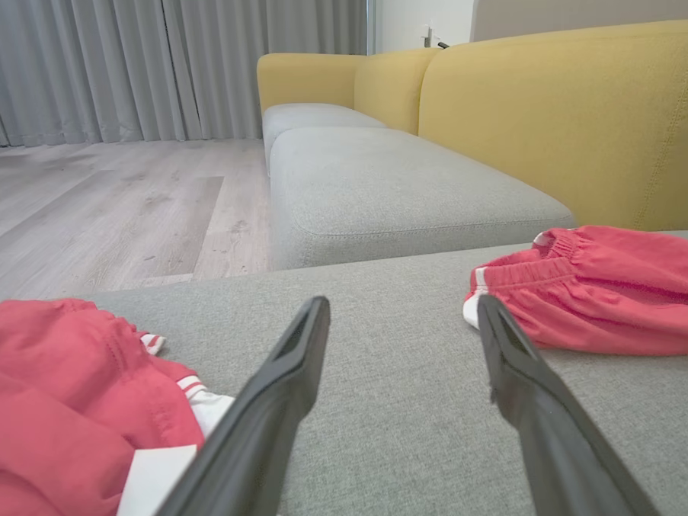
Q: Any idea how far the wide grey woven-fabric seat cushion seen at [409, 445] is from the smooth mustard-yellow upholstered backrest seen at [600, 124]? Give it in m.
A: 0.767 metres
Q: Find how much deeper the smooth mustard-yellow upholstered backrest seen at [600, 124] is than the point at [112, 424] in this image. Give it in m.
A: 0.488 metres
Q: how far away is the wide grey woven-fabric seat cushion seen at [409, 445] from the camera in this shot
Give it in m.
A: 0.183 metres
